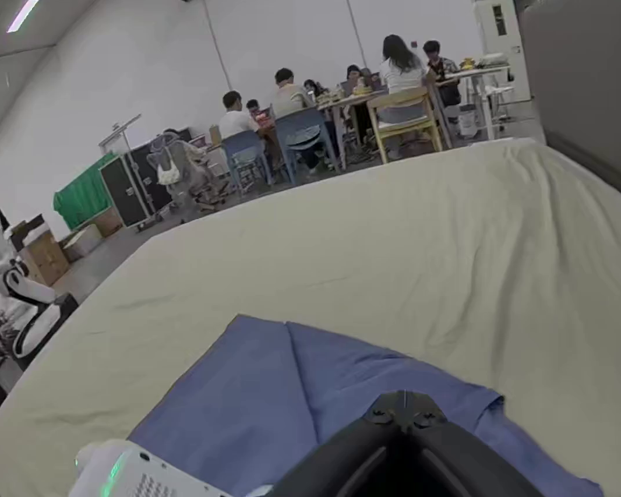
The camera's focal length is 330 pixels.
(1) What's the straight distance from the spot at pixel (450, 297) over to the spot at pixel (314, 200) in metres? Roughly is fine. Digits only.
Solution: 0.79
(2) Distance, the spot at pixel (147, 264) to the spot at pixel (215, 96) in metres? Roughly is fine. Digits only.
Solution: 5.76
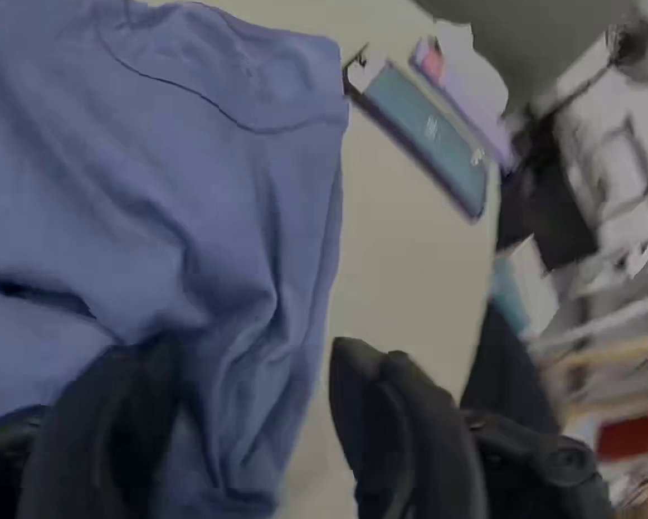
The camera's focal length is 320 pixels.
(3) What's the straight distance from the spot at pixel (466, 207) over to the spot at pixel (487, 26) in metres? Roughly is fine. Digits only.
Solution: 0.36
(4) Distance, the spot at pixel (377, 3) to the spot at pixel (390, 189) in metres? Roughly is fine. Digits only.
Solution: 0.28
